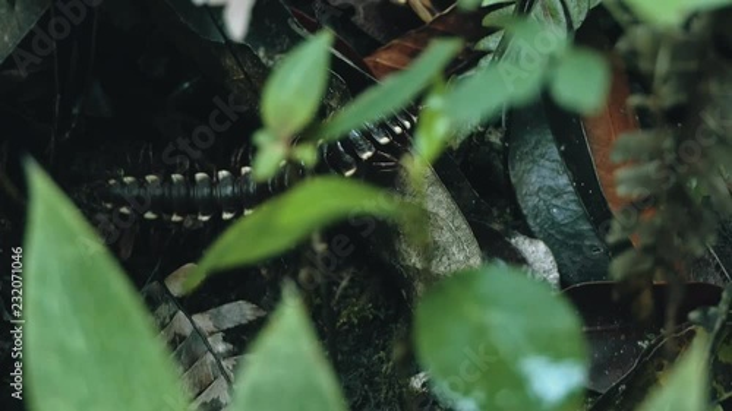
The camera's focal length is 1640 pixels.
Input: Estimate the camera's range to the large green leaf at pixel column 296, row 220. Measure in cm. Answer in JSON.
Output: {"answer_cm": 38.5}
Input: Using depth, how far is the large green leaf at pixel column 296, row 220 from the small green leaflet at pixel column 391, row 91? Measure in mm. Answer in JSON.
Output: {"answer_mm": 40}
